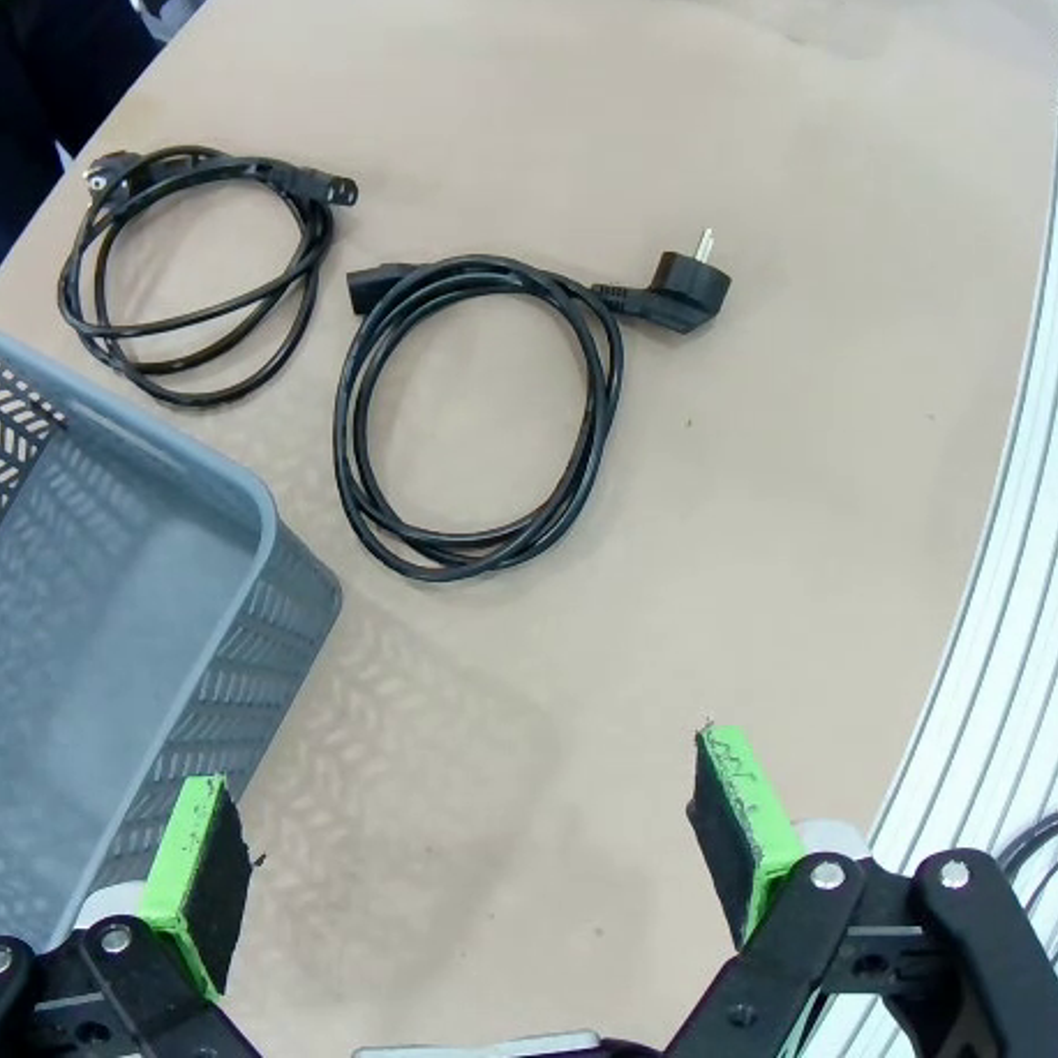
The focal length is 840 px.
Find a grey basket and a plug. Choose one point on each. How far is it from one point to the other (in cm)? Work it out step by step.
Grey basket: pixel (54, 613), depth: about 41.3 cm
Plug: pixel (684, 294), depth: about 38.5 cm
Offset across the image: about 36.3 cm
Depth offset = 41.3 - 38.5 = 2.8 cm
Straight-line distance = sqrt(offset across the image^2 + depth offset^2) = sqrt(36.3^2 + 2.8^2) = 36.4 cm
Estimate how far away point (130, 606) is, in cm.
40.8
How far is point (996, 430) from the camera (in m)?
0.374
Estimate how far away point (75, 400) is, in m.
0.330
